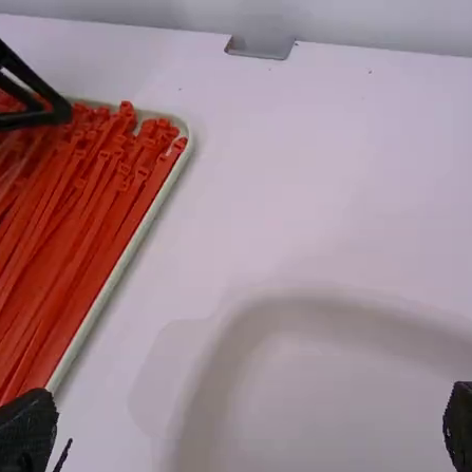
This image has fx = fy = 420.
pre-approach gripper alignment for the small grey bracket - right 0.8 inches and up 3.2 inches
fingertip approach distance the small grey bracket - 15.0 inches
